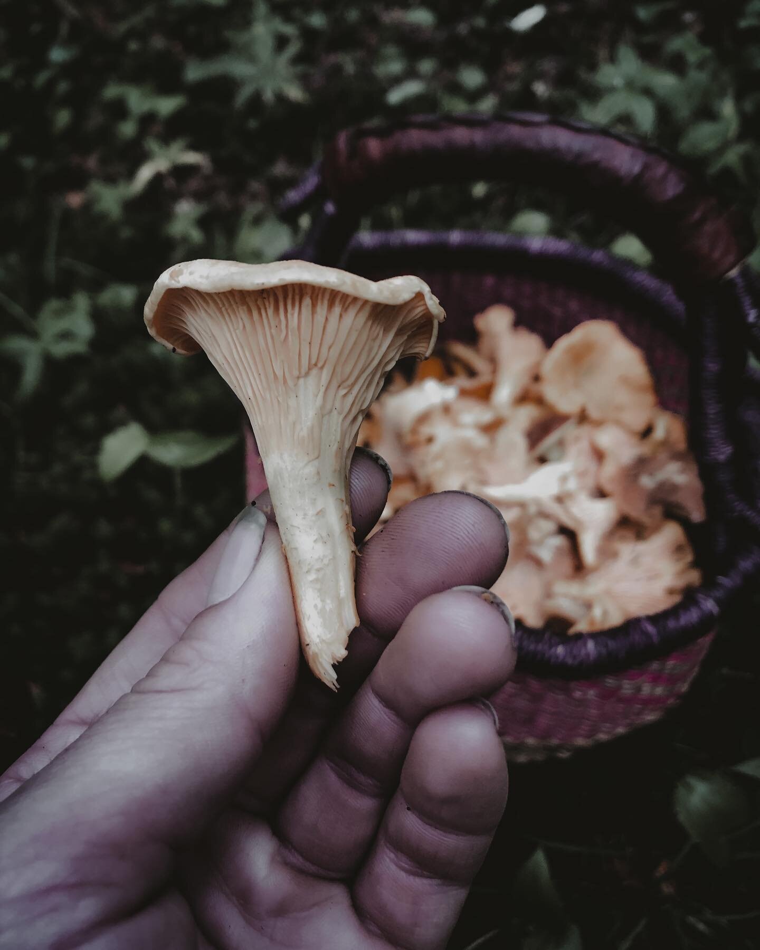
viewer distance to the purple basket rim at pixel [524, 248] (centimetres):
40.8
